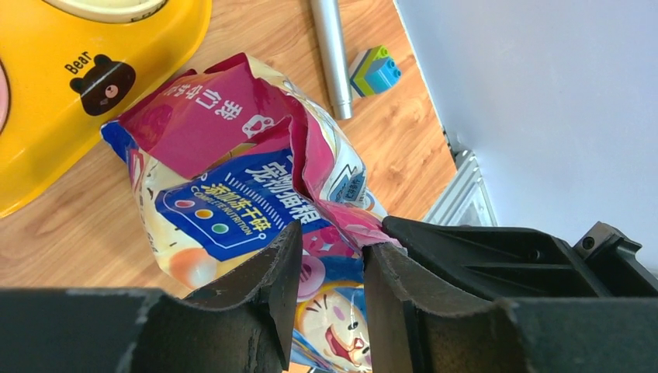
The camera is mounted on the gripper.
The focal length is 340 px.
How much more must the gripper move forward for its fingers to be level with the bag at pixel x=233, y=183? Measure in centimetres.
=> 5.6 cm from the fingertips.
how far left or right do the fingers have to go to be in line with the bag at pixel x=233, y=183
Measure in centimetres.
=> It's 6.3 cm left.
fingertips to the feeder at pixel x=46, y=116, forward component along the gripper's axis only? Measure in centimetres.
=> That'd be 11.5 cm.
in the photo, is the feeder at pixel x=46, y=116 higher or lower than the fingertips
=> In the photo, the feeder at pixel x=46, y=116 appears higher than the fingertips.
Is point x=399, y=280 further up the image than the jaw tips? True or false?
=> False.
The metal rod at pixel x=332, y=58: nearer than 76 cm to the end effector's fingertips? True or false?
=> true
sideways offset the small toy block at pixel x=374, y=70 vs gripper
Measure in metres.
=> It comes to 0.051 m right.
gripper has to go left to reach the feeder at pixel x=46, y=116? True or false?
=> true
